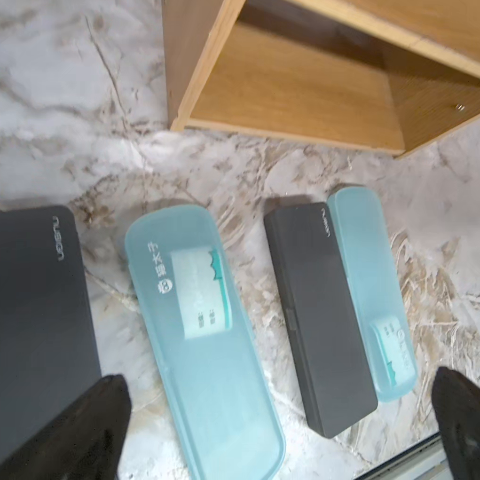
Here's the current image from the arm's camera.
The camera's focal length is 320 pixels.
Sideways adjustment for the teal case seen at 194,314? A rough figure will do. Spell it out.
Sixty-eight millimetres to the left
Forward distance along the approach axis, fingertips to the teal case seen at 194,314? A rough figure will do. Spell it out.
One hundred twenty-three millimetres
